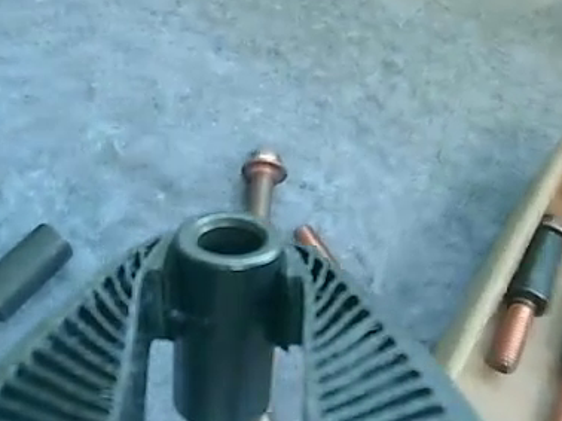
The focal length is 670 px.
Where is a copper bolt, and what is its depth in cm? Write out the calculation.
Position in the image: (515, 326)
Edges: (498, 371), (523, 301)
Size in the image = sqrt((523 - 498)^2 + (371 - 301)^2) = 74 px
Real size ≈ 3.0 cm
Distance = focal length * real size / size in the image = 670 * 3.0 / 74 = 27.2 cm
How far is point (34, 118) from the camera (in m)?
0.30
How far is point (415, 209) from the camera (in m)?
0.31
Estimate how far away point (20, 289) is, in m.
0.24
